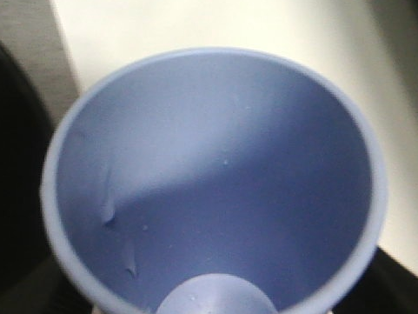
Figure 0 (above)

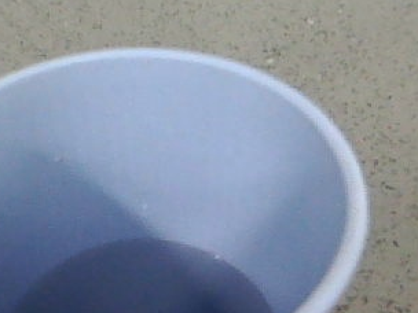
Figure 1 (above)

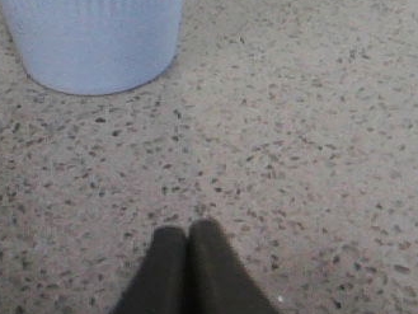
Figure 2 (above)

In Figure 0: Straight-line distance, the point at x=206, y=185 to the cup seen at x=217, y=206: 1.3 cm.
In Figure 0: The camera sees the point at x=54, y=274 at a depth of 9.2 cm.
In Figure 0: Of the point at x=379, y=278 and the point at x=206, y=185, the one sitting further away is the point at x=206, y=185.
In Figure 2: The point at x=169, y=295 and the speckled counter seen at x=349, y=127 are 12.2 cm apart.
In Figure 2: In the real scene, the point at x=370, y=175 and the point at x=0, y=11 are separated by 16.1 cm, point to point.
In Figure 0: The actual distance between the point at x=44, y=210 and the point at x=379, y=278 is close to 7.4 cm.
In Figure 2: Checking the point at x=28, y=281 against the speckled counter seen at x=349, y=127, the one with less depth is the point at x=28, y=281.
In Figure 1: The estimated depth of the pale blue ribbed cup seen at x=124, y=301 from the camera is 17.7 cm.
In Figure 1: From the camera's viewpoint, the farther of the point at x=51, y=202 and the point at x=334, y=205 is the point at x=51, y=202.
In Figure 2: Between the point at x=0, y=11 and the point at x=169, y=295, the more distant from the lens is the point at x=0, y=11.
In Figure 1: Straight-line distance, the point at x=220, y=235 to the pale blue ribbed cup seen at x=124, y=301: 3.5 cm.
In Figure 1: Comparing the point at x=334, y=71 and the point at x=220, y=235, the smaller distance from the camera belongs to the point at x=220, y=235.
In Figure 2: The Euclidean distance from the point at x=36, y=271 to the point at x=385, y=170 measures 10.1 cm.
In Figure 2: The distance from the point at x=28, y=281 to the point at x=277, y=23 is 14.2 cm.
